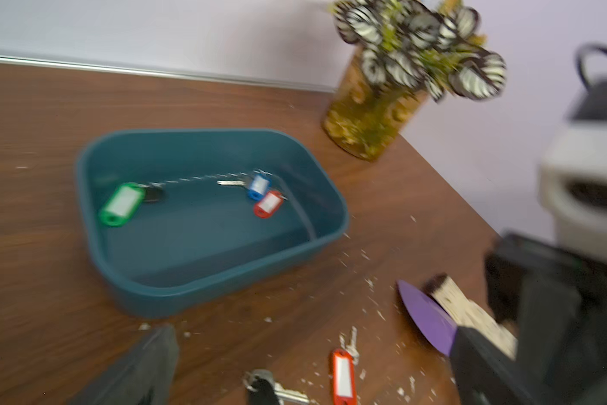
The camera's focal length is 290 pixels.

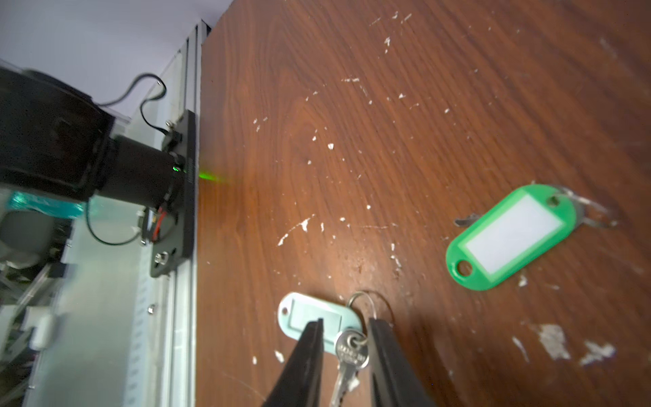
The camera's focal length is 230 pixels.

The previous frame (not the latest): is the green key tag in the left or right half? left
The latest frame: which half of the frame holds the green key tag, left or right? right
